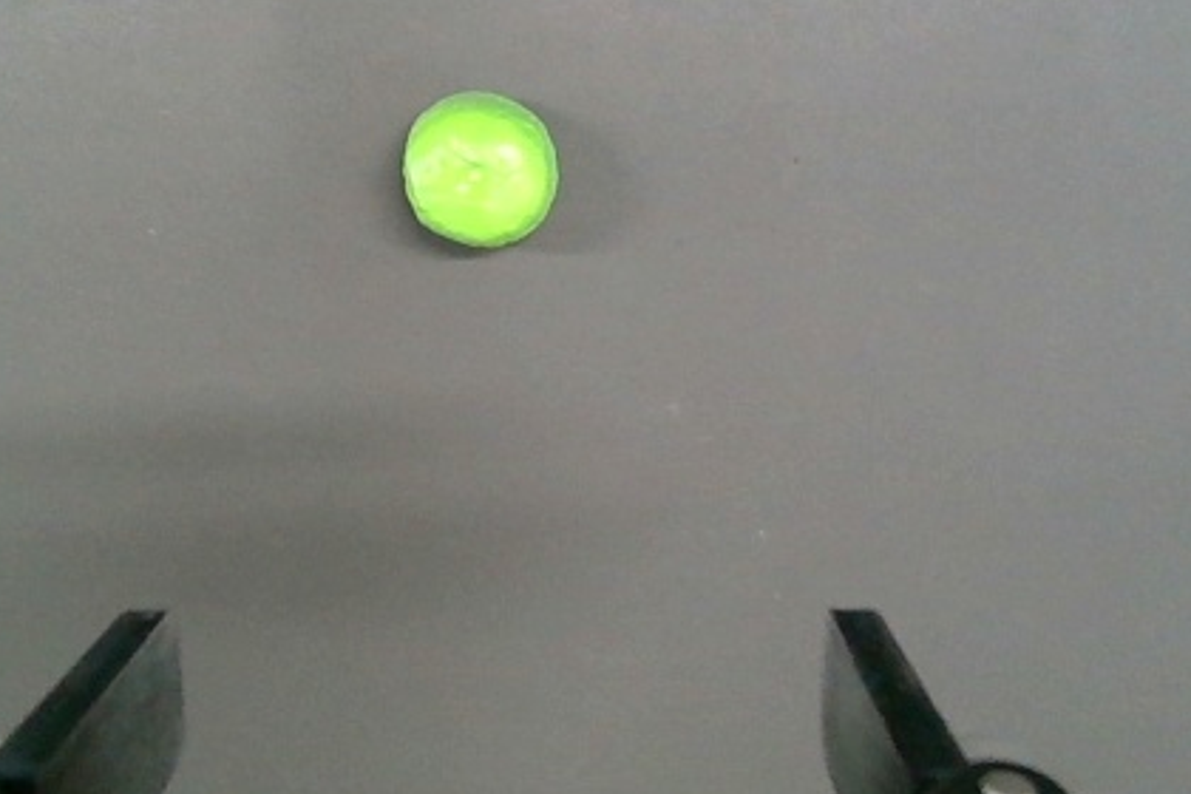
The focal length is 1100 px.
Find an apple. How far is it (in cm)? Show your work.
Position in the image: (477, 168)
Opposite edges: (401, 170), (557, 170)
Apparent size = 557 - 401 = 156 px
True size ≈ 7.2 cm
Depth = focal length × true size / apparent size = 1100 × 7.2 / 156 = 50.8 cm
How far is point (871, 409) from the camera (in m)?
0.586
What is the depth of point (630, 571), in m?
0.598
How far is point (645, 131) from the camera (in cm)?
56.5
